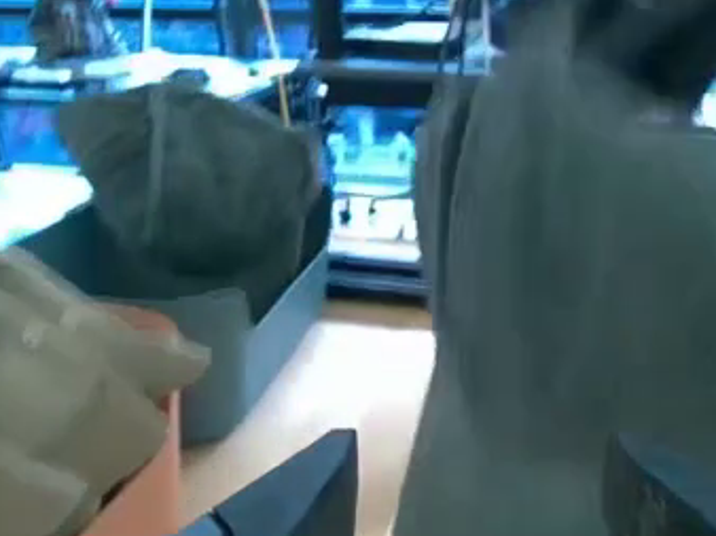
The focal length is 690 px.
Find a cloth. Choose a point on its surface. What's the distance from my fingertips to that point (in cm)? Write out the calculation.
Where the fingertips would meet: pixel (485, 467), depth ≈ 11.0 cm
Cloth: pixel (195, 166), depth ≈ 51.8 cm
Forward = object depth - fingertip depth = 51.8 - 11.0 = 40.8 cm
Right of the fingertips ≈ -18.1 cm
Down from the fingertips ≈ -15.6 cm
Distance = √(forward² + right² + down²) = √(40.8² + (-18.1)² + (-15.6)²) = 47.3 cm
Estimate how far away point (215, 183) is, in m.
0.53
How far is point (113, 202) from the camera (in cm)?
52.0
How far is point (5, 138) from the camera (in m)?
3.46
